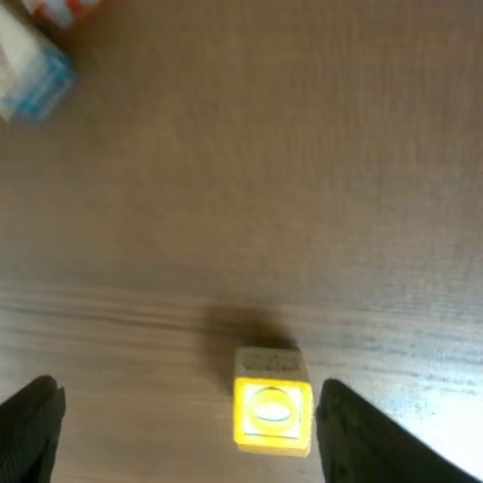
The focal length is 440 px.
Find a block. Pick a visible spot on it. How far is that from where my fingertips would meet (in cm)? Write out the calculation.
Where the fingertips would meet: pixel (185, 399), depth ≈ 9.5 cm
Block: pixel (273, 431), depth ≈ 16.2 cm
Ahead = object depth − fingertip depth = 16.2 − 9.5 = 6.7 cm
Right of the fingertips ≈ 3.2 cm
Down from the fingertips ≈ 3.7 cm
Distance = √(ahead² + right² + down²) = √(6.7² + 3.2² + 3.7²) = 8.3 cm
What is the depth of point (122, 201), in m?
0.19
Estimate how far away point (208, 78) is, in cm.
17.2
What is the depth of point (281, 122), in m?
0.17
